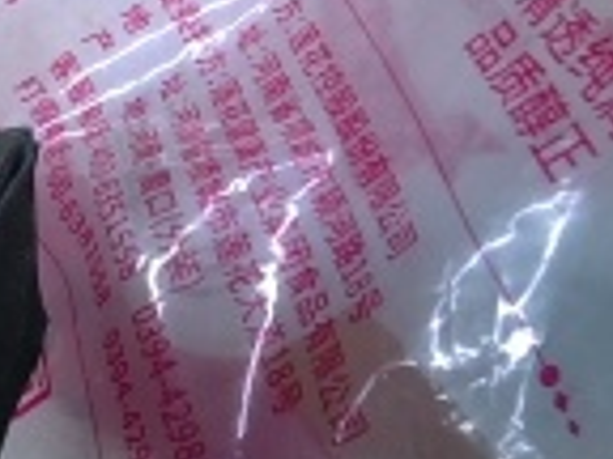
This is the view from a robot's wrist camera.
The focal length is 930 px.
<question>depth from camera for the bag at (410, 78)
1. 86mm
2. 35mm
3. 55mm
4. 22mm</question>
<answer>1.</answer>
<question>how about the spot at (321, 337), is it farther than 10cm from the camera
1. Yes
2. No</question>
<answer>2.</answer>
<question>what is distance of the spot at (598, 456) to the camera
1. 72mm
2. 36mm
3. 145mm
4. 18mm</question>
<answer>1.</answer>
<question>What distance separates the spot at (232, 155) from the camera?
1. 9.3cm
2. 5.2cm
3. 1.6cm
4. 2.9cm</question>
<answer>1.</answer>
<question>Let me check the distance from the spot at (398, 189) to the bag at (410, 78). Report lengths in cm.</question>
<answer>1.1cm.</answer>
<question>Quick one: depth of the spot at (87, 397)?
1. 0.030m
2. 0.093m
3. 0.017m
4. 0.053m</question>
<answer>2.</answer>
